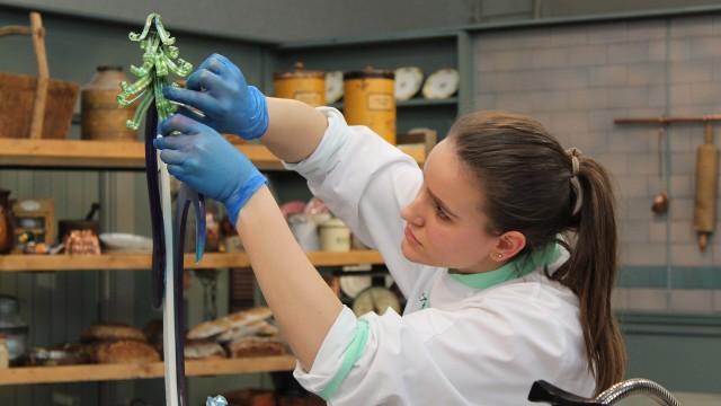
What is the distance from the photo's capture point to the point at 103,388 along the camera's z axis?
4.32m

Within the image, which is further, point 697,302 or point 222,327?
point 697,302

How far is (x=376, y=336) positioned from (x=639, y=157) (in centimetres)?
394

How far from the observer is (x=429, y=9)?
6.64m

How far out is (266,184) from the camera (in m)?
1.40

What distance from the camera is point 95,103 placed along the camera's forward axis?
11.2 feet

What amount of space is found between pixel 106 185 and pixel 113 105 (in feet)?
3.77

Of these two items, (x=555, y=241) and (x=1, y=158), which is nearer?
(x=555, y=241)

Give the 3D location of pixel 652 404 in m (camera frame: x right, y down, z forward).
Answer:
(0.94, 0.65, 3.53)

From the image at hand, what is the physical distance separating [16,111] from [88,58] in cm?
133

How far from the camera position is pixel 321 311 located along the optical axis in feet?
4.51

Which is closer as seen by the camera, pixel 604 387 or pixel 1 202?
pixel 604 387

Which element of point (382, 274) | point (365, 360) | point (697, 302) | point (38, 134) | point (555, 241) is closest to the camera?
point (365, 360)

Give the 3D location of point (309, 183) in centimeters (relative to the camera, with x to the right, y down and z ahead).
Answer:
(-9, -3, 185)

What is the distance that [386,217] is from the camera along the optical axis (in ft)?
5.97

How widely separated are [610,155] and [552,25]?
2.20 feet

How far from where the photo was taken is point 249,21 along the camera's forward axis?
18.7ft

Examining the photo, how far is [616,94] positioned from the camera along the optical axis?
5152 millimetres

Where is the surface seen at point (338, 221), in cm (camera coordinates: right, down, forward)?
(-8, 6, 384)

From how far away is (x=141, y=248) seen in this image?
138 inches

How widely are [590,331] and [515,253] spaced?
0.49 ft

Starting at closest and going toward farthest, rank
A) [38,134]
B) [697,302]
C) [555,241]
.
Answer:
[555,241], [38,134], [697,302]

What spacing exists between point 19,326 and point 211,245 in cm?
67
